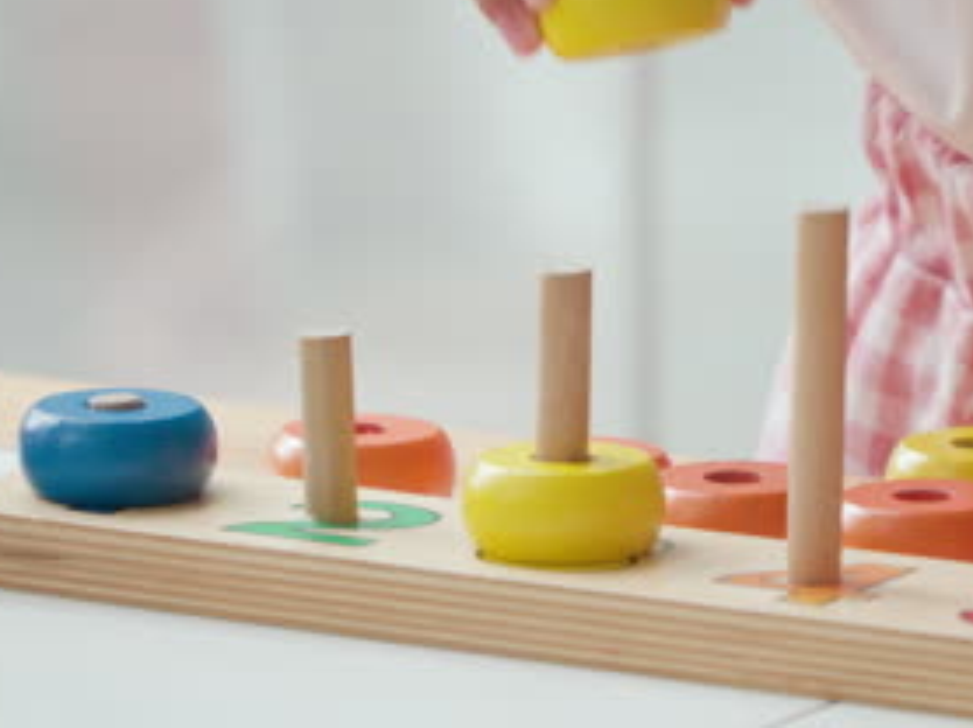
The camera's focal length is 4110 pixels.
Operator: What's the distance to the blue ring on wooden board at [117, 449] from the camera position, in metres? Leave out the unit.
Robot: 0.852
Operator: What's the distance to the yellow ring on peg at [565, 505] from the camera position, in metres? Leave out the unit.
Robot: 0.803
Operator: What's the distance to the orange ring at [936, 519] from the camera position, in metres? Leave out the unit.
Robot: 0.831
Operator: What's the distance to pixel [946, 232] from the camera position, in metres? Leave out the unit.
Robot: 1.034
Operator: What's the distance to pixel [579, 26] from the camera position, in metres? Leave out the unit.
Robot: 0.948
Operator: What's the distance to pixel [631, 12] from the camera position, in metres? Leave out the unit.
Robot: 0.932
